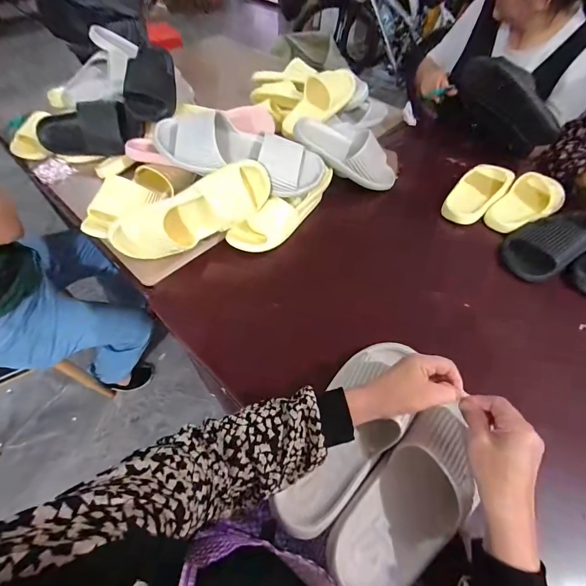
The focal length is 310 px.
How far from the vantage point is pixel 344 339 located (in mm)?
790

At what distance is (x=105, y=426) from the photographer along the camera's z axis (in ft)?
3.832

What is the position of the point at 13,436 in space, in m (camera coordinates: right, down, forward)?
(-1.055, 0.540, 1.157)

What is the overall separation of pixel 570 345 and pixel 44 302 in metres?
1.187

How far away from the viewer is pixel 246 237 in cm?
64.3

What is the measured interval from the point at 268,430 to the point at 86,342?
76.1cm

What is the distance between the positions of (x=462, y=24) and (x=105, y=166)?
112.9cm

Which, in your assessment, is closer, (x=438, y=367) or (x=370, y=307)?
(x=438, y=367)

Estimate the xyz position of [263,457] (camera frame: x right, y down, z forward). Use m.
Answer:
(-0.032, 0.179, 0.334)

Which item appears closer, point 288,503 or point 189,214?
point 288,503

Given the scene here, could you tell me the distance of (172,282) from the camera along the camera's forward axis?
2.056 feet

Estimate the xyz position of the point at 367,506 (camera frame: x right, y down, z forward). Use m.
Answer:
(0.091, 0.261, 0.375)

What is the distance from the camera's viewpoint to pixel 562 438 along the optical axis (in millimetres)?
474

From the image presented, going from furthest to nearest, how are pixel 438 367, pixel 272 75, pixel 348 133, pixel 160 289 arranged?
pixel 272 75 > pixel 348 133 > pixel 160 289 > pixel 438 367

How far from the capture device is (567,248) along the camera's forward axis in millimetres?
596

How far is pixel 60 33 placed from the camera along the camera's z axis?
4.279 feet

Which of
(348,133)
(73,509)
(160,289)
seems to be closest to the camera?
(73,509)

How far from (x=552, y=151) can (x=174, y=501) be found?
1149mm

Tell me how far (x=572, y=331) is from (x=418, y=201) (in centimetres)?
42.0

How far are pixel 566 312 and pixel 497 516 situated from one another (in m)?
0.460

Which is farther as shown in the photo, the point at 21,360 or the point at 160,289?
the point at 21,360

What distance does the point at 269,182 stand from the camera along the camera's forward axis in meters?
0.588

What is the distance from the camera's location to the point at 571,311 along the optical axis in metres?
0.578
